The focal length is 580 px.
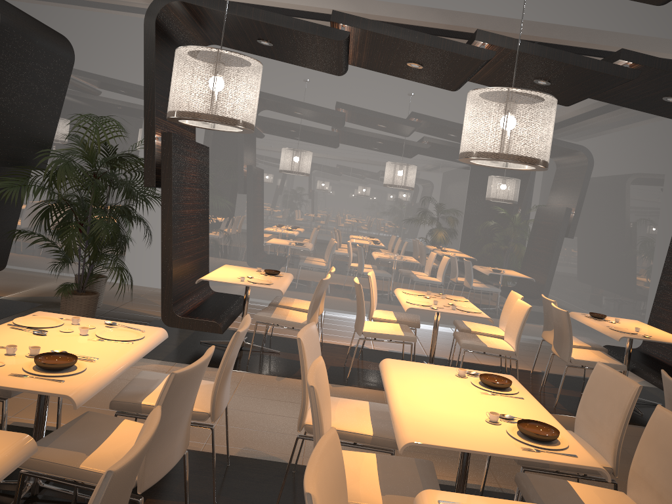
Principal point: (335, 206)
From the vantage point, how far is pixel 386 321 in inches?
230

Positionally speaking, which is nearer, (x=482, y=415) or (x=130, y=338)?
(x=482, y=415)

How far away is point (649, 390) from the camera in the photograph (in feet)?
20.5

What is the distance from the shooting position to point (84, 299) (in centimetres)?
558

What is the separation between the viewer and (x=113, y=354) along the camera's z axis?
2715mm

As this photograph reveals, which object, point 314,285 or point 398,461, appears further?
point 314,285

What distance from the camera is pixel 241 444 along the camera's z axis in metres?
3.59

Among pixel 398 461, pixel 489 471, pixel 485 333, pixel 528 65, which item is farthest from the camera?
pixel 485 333

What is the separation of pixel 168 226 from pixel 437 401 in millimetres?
3113

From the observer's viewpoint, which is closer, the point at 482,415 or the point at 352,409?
the point at 482,415

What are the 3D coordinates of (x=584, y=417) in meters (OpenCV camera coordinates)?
(1.37, 1.16, 3.20)

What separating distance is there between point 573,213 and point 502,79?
2906mm

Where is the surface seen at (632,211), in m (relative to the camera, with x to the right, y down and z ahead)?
(4.06, 0.07, 7.95)

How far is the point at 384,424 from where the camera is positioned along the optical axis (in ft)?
9.74

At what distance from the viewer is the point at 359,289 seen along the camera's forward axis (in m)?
5.16

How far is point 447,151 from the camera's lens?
26.1 ft

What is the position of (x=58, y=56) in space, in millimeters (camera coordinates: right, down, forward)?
(-2898, -1560, 6050)

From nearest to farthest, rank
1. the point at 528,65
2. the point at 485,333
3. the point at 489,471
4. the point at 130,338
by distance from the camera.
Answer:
the point at 130,338, the point at 489,471, the point at 528,65, the point at 485,333

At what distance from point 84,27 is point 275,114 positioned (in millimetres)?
2892

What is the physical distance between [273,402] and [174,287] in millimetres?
1399

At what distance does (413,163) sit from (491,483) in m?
4.99

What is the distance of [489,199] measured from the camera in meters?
7.97

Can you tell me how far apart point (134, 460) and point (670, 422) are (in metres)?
2.16
